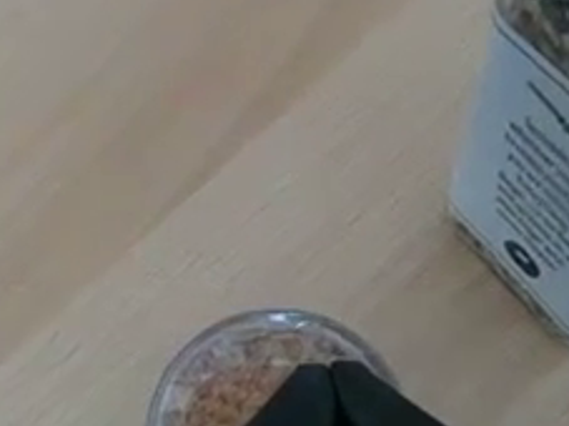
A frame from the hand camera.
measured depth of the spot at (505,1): 11.2 cm.
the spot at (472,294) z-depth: 17.2 cm.
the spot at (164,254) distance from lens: 18.2 cm.
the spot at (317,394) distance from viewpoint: 9.3 cm.
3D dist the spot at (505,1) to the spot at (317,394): 5.9 cm.
